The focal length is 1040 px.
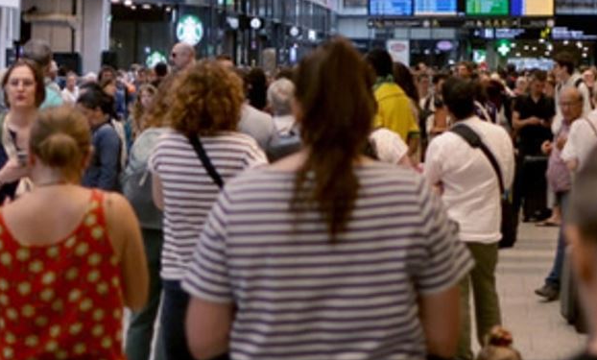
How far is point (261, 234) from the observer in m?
1.96

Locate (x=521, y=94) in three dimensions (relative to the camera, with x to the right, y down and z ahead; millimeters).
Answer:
(2599, -995, 11954)

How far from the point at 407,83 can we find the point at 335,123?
484 centimetres

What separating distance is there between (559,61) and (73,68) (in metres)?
8.12

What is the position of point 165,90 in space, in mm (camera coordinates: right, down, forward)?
(-550, -375, 4443)

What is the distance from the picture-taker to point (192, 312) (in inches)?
81.2

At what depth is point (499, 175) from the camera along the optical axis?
5454 mm

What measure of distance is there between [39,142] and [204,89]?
0.90 meters

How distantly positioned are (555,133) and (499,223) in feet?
15.1

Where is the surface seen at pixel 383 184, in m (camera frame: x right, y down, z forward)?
(0.16, 0.01, 2.00)

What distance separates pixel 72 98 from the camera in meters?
10.1

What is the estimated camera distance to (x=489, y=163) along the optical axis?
543 cm

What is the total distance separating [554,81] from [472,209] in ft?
26.2

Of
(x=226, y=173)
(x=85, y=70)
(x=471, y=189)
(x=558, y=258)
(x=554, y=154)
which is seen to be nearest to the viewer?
(x=226, y=173)

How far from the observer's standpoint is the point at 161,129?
469cm

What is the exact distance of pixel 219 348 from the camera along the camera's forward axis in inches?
80.9

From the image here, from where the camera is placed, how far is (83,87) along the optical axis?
22.2 feet

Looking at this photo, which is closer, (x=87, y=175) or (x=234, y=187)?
(x=234, y=187)

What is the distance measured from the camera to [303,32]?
1435 inches

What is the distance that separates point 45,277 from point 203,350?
31.8 inches

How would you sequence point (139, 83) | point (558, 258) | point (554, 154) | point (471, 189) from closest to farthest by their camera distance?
point (471, 189) → point (558, 258) → point (554, 154) → point (139, 83)

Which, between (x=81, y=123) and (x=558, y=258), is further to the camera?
(x=558, y=258)

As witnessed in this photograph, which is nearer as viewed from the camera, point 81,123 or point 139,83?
point 81,123
